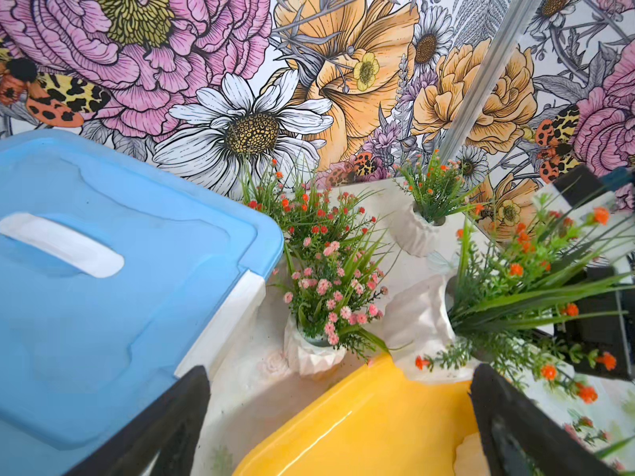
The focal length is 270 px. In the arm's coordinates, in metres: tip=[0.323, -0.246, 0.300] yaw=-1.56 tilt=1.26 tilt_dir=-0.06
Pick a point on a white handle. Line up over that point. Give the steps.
White handle: pixel (38, 232)
Spot straight below the gripper: (305, 441)
Offset right in the picture ≈ -0.243 m
Offset up in the picture ≈ 0.130 m
Picture right, in the arm's axes = (cos(yaw), sin(yaw)) = (cos(-1.56), sin(-1.56)) = (0.011, -1.000)
Picture up, in the arm's axes = (-sin(yaw), cos(yaw)) = (1.000, 0.011)
Move = offset right · picture right + offset up · picture up = -0.243 · (0.011, -1.000) + 0.130 · (1.000, 0.011) = (0.127, 0.244) m
New position = tip + move = (0.323, -0.246) + (0.127, 0.244) = (0.450, -0.002) m
Length of the move = √(0.127² + 0.244²) = 0.275 m
Lined up before moving (within 0.02 m)? 0.275 ≥ 0.02, so no
